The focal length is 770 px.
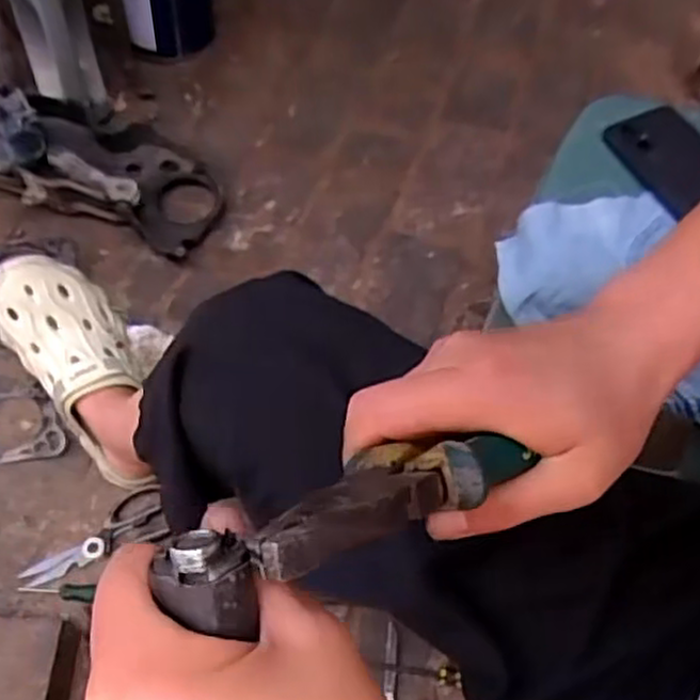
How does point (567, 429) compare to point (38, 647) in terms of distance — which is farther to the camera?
point (38, 647)

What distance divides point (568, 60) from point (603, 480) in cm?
118.5

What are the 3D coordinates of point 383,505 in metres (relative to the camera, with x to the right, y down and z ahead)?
(0.010, 0.046, 0.220)

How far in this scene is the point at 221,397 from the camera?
0.431 metres

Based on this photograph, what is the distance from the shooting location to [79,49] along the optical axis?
1137mm

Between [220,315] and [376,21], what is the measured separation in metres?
1.058

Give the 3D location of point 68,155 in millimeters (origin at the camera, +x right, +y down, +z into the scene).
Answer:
(-369, -246, 1088)

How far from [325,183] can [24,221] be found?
40.9 cm

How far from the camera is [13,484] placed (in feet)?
2.817

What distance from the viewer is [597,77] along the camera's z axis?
128.5 centimetres

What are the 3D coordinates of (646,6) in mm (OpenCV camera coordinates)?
(494, -555, 1387)

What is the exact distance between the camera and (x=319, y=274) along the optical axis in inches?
41.19

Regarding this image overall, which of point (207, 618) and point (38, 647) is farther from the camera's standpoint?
point (38, 647)

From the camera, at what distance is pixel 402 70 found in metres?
1.290

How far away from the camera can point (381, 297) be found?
3.403 ft

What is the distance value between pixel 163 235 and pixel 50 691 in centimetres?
59.8

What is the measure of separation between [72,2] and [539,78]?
67.5 cm

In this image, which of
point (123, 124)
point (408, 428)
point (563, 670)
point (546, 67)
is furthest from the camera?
point (546, 67)

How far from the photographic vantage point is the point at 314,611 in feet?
0.665

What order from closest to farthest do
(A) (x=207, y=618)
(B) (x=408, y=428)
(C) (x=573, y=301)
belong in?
(A) (x=207, y=618), (B) (x=408, y=428), (C) (x=573, y=301)

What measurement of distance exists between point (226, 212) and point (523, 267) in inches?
21.76

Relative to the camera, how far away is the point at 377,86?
4.170 ft

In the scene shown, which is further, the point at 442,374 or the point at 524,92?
the point at 524,92
